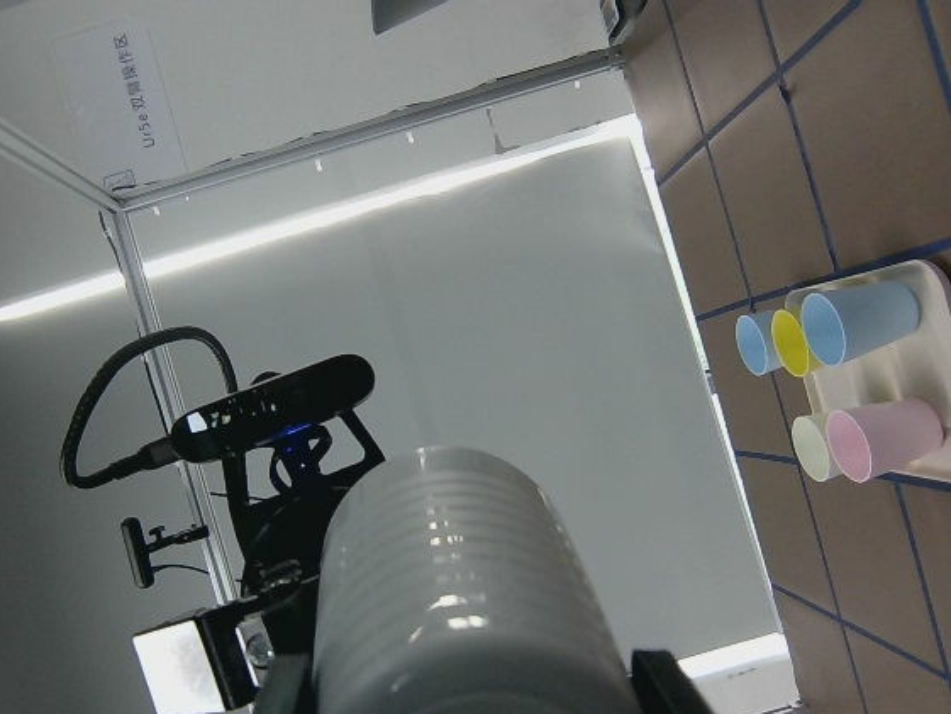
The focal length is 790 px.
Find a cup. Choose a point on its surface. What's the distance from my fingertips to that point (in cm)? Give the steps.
Where the fingertips would meet: at (469, 691), depth: about 16.0 cm
Cup: at (851, 321), depth: about 75.0 cm
Ahead = object depth - fingertip depth = 75.0 - 16.0 = 59.0 cm
Right of the fingertips: about 40.7 cm
Down from the fingertips: about -13.9 cm
Straight-line distance = sqrt(ahead^2 + right^2 + down^2) = sqrt(59.0^2 + 40.7^2 + (-13.9)^2) = 73.0 cm
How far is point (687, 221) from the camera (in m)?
1.27
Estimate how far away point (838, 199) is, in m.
0.84
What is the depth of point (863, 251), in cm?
82.7
